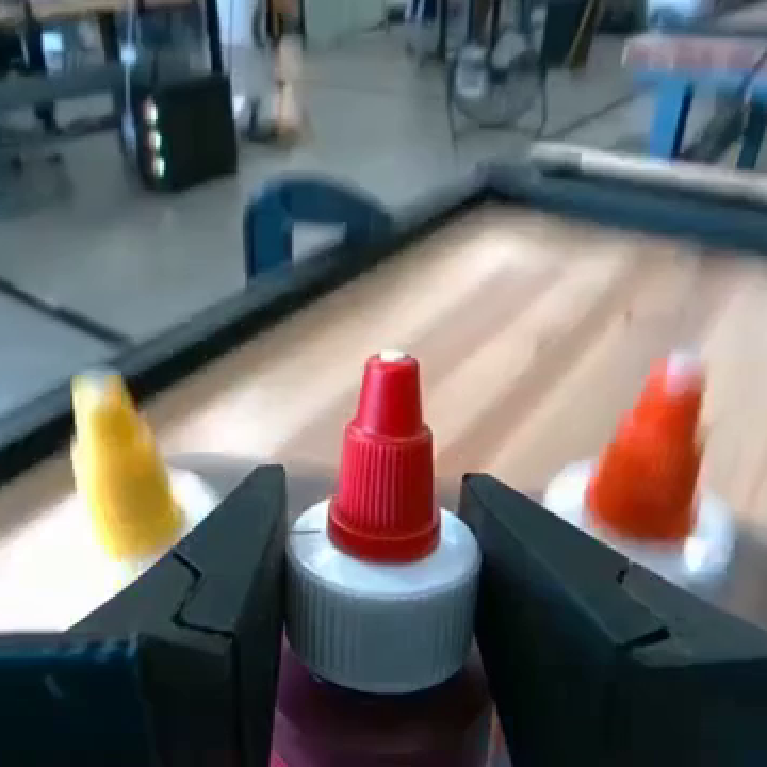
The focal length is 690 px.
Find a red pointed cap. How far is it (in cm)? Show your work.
Position in the image: (384, 512)
Opposite edges: (344, 457), (431, 457)
Size in the image = 431 − 344 = 87 px
True size ≈ 1.1 cm
Depth = focal length × true size / size in the image = 690 × 1.1 / 87 = 8.7 cm
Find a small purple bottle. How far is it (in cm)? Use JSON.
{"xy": [384, 702], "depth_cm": 9.0}
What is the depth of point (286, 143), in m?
3.876
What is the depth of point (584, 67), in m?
5.082
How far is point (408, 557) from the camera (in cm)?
8.7
